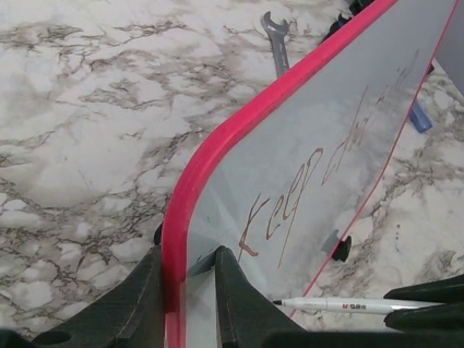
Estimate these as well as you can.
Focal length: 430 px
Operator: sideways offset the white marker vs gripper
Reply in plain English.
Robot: My estimate is 0.088 m to the right.
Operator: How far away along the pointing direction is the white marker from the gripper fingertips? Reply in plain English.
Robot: I'd say 0.048 m.
